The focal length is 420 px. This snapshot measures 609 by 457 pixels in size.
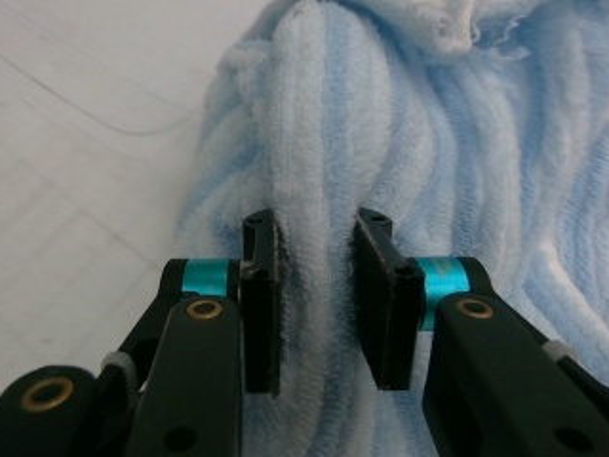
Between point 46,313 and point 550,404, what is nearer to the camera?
point 550,404

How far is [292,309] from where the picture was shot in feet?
0.31

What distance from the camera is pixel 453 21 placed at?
0.13 m

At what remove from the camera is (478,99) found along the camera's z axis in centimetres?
14.5

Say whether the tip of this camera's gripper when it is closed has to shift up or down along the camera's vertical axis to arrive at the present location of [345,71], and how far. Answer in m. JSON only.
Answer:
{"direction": "up", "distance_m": 0.049}

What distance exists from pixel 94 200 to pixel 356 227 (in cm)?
11.7

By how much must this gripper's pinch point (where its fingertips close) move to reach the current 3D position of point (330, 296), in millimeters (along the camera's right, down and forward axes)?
(6, 9, -19)

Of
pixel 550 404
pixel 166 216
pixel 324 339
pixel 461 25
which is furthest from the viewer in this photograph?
pixel 166 216

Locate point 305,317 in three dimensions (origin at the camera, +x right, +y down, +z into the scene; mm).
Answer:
(0, 20, 94)

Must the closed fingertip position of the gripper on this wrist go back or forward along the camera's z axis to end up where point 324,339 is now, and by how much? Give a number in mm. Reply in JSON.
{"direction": "back", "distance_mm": 21}

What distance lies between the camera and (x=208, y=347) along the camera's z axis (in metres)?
0.06

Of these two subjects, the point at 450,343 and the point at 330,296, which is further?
the point at 330,296

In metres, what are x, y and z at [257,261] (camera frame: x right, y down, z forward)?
(-0.009, 0.007, 0.081)

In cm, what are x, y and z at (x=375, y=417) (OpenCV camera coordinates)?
(1.6, 4.4, 9.7)

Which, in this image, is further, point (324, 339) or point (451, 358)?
point (324, 339)

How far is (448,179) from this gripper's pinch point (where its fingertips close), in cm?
5.4

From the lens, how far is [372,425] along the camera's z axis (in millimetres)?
97

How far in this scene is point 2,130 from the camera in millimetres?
175

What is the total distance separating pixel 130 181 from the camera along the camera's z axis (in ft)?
0.54

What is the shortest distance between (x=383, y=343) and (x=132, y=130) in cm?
14.8

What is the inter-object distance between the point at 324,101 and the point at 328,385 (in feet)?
0.23

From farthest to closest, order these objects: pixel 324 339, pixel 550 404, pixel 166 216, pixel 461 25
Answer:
pixel 166 216 → pixel 461 25 → pixel 324 339 → pixel 550 404

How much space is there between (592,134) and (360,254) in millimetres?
106

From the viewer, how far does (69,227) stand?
0.512 ft

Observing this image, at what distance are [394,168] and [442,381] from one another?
0.222 feet

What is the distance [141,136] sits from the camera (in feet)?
0.57

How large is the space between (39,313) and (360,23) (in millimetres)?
147
